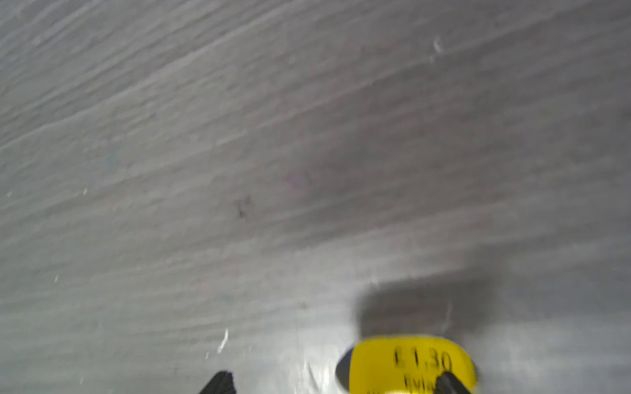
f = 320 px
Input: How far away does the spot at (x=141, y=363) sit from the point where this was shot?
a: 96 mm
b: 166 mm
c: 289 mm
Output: b
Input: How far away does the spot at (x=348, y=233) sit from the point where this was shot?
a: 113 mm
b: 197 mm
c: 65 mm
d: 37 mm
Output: a
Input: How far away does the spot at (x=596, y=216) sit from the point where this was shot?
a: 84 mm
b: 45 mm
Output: a
